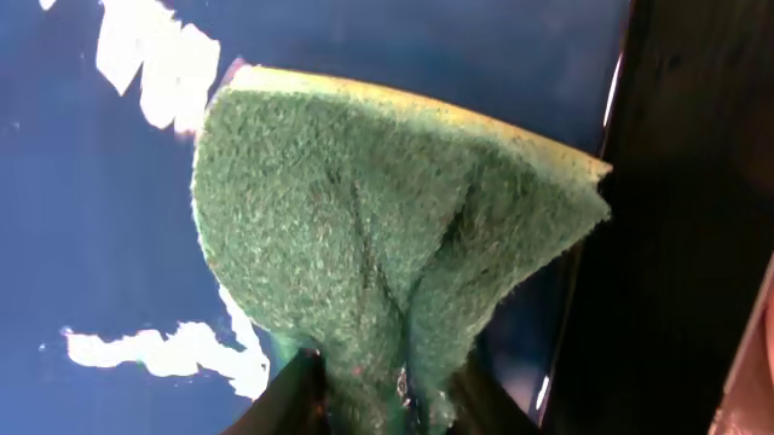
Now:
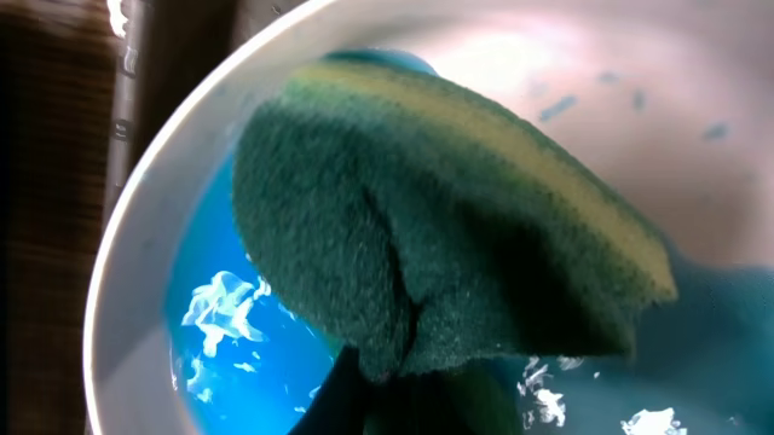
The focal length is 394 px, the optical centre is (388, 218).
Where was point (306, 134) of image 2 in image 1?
moved
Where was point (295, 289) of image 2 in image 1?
moved
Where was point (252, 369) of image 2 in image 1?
out of view
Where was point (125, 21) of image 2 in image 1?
out of view
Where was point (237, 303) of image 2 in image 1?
out of view
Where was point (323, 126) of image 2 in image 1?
moved
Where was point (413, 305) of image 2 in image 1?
moved
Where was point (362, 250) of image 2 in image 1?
moved
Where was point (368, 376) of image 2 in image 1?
on the gripper
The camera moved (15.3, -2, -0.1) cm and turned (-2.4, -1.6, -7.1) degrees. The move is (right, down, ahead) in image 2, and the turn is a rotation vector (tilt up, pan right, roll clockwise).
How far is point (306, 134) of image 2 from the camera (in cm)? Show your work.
Same point in image 1: it moved, so can't triangulate
Depth ≈ 7.9 cm
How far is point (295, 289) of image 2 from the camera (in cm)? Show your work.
Same point in image 1: it moved, so can't triangulate
Depth ≈ 8.6 cm
